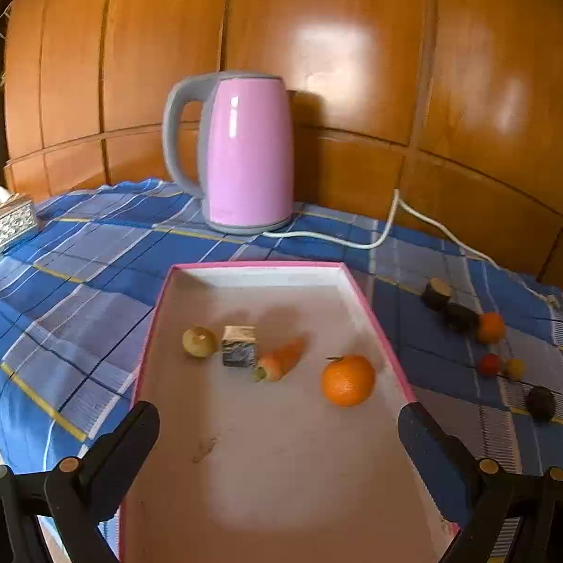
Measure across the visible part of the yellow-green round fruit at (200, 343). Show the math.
Physical size ≈ 2.6 cm
Edges: (200, 327), (200, 359)
Size in the image = 359 − 327 = 32 px
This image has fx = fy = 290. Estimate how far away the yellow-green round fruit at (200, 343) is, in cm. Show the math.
Depth = focal length × physical size ÷ size in the image = 290 × 2.6 ÷ 32 = 23.6 cm
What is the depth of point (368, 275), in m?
0.351
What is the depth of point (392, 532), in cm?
13.3
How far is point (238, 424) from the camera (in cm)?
18.9
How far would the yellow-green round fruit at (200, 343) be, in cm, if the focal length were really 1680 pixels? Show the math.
Depth = focal length × physical size ÷ size in the image = 1680 × 2.6 ÷ 32 = 136.5 cm
